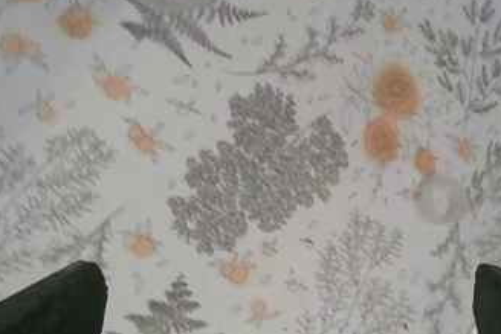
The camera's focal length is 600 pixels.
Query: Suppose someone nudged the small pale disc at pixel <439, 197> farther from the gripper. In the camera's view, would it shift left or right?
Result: Right.
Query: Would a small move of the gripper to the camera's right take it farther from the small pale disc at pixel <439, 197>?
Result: No.
